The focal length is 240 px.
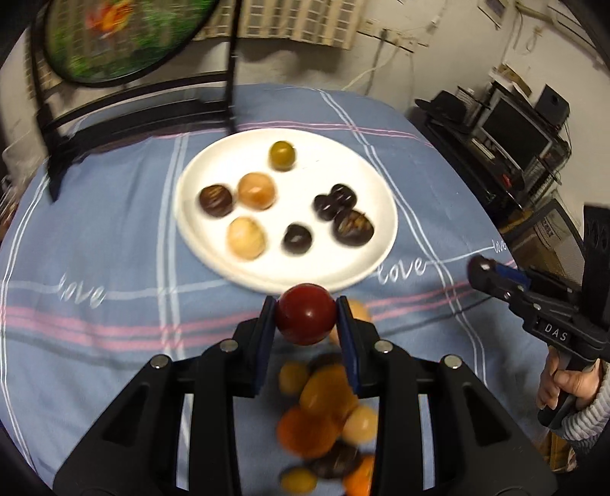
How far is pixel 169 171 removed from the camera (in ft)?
0.910

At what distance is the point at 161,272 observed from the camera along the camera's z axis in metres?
0.201

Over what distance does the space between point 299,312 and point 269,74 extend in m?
1.048

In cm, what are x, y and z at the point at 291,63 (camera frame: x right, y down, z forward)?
(-5.8, -76.4, 78.7)

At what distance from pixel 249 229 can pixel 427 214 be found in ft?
0.848

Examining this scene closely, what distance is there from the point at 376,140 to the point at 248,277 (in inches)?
13.83

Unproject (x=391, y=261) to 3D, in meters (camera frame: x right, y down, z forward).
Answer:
(0.101, 0.022, 0.259)

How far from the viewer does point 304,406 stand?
13.3cm

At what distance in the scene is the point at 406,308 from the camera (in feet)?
0.742

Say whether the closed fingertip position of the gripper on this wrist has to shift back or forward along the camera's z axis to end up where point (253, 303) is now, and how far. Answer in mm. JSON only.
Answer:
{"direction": "forward", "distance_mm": 76}

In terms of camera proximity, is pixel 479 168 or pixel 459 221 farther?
pixel 479 168

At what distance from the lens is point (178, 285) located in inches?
7.83

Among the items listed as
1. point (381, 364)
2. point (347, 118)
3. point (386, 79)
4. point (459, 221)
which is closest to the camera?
point (381, 364)

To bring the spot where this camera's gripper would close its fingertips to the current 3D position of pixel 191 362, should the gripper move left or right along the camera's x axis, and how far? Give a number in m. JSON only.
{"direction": "left", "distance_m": 0.041}

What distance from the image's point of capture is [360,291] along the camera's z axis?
233mm

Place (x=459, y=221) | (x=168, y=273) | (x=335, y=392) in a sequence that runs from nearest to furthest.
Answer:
(x=335, y=392), (x=168, y=273), (x=459, y=221)

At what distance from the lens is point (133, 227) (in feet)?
0.710

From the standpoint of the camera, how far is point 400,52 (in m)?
0.789

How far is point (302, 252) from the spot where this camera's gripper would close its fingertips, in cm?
10.1

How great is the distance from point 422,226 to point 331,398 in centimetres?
25.6

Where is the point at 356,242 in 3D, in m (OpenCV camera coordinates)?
(0.055, 0.001, 0.245)

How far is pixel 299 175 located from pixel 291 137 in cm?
6.8

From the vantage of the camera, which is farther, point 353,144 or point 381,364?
point 353,144

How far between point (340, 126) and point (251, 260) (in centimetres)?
31.1

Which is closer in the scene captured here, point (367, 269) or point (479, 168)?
point (367, 269)

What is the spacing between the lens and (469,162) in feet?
2.681

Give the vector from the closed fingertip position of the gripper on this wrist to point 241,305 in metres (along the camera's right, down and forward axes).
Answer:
(-0.058, 0.023, 0.073)
